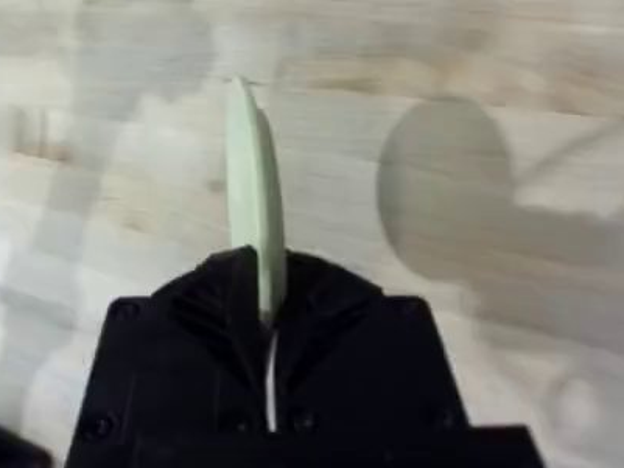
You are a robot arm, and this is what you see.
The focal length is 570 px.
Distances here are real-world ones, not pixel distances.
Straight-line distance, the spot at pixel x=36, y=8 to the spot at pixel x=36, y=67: 0.055 m.
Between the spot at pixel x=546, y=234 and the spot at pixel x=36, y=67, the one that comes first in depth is the spot at pixel x=546, y=234.
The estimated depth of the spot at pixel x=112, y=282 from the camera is 0.505 m.
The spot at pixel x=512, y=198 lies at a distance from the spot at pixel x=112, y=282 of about 0.342 m.
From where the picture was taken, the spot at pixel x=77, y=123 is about 0.505 m away.
